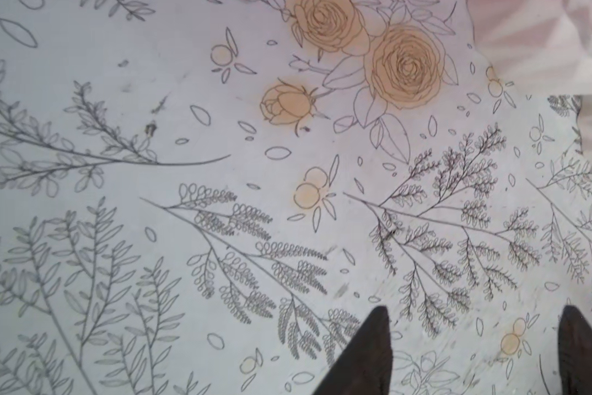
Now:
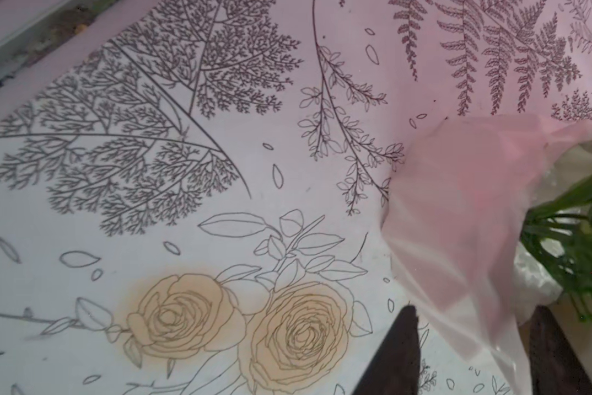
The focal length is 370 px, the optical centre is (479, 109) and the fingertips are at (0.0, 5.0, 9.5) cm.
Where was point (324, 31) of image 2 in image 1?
out of view
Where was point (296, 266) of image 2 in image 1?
[405, 10]
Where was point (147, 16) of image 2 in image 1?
out of view
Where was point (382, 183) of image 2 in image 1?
out of view
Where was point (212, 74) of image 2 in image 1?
out of view
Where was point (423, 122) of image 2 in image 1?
out of view
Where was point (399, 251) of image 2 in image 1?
[480, 25]
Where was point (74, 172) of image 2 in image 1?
out of view
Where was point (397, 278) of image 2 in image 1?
[477, 48]
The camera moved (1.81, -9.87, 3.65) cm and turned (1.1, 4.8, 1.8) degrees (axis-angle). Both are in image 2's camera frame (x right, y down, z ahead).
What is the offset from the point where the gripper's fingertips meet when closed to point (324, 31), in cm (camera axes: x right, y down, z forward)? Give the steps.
Same point in image 1: out of view, so can't triangulate
Depth ~ 15.3 cm
Right of the camera ~ -6.4 cm
Down from the camera ~ -3.0 cm
Offset = (right, down, depth) - fingertips = (-6.4, -3.0, 15.3) - (0.0, 5.0, 9.5) = (-6.4, -8.0, 5.8) cm
Between the fingers? no
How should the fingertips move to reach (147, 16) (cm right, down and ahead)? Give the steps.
Same point in image 1: out of view, so can't triangulate
Depth ~ 12.3 cm
Right of the camera ~ -11.0 cm
Down from the camera ~ -2.9 cm
Offset = (right, down, depth) - fingertips = (-11.0, -2.9, 12.3) - (0.0, 5.0, 9.5) = (-11.0, -7.9, 2.8) cm
Between the fingers? no
